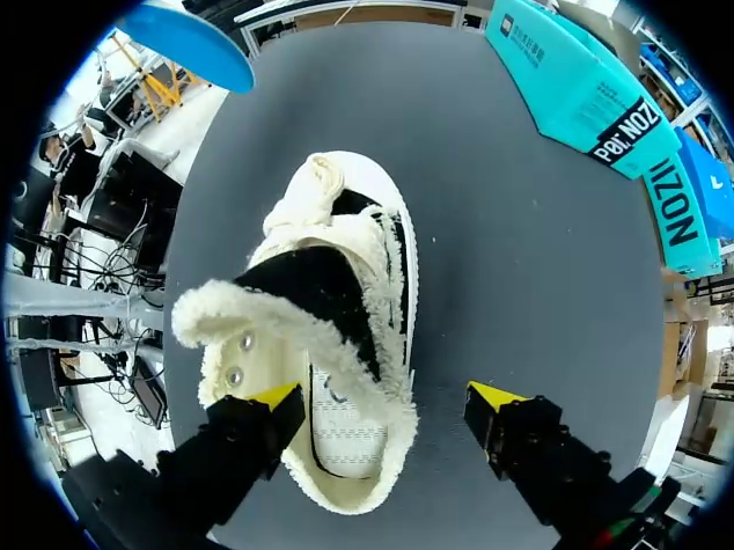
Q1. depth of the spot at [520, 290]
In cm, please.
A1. roughly 17.8 cm

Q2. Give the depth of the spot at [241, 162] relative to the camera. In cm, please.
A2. roughly 22.4 cm

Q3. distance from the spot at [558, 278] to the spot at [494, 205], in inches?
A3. roughly 3.7 in

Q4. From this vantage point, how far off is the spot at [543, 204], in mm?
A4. roughly 192 mm

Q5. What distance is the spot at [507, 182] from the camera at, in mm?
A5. roughly 198 mm

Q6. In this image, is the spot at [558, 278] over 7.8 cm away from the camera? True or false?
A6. true

